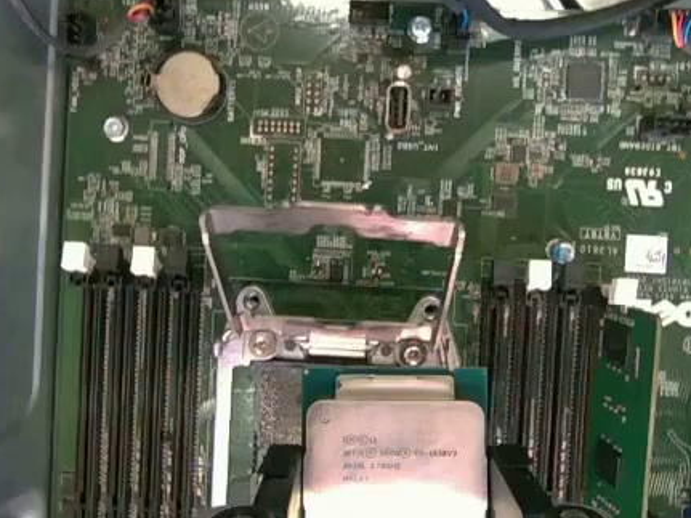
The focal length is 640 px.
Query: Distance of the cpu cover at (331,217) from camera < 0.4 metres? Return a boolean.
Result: true
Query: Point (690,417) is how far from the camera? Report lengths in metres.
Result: about 0.198 metres
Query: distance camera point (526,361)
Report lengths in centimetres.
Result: about 19.6 centimetres
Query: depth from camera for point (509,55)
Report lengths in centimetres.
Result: about 19.4 centimetres
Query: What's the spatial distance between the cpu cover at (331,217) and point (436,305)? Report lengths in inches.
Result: about 1.7 inches
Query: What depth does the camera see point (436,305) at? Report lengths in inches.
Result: about 7.8 inches
